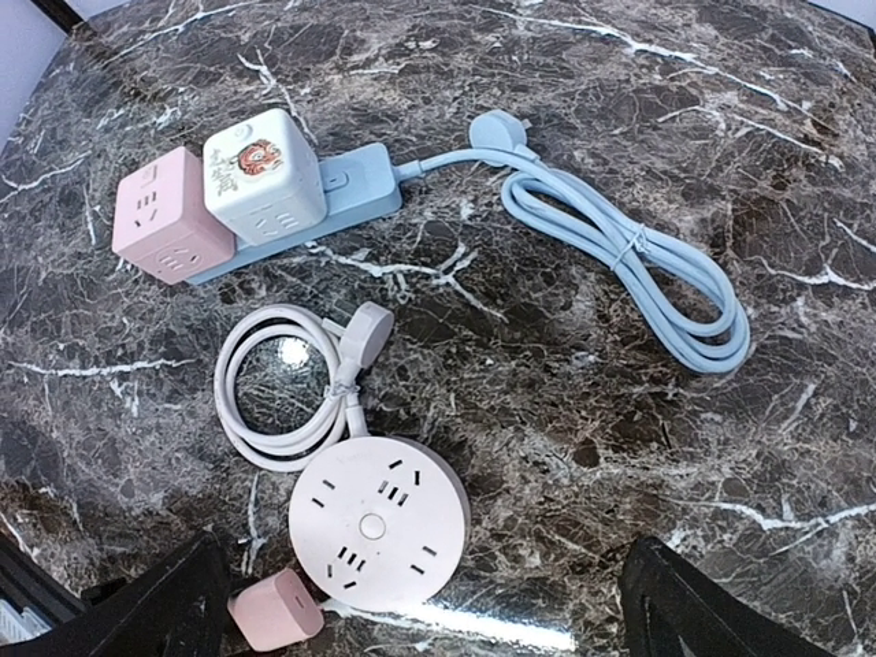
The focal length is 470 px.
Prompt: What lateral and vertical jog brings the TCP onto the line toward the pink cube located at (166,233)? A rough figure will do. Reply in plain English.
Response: That's 152 mm left and 34 mm up.

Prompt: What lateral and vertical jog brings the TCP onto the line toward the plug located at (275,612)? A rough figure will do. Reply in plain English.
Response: That's 85 mm left and 152 mm down.

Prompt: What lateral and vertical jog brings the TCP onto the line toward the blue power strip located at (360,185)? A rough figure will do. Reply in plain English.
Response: That's 42 mm left and 46 mm up.

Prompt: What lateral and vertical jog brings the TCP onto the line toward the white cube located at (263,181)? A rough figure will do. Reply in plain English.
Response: That's 86 mm left and 59 mm up.

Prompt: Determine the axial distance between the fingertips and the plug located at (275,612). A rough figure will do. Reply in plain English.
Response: 70 mm in the pointing direction.

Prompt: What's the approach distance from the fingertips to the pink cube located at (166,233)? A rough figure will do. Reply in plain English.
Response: 180 mm from the fingertips.

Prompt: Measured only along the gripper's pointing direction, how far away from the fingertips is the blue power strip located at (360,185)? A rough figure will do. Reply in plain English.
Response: 235 mm forward.

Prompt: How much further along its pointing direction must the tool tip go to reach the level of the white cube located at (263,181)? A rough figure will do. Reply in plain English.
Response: Close to 178 mm.

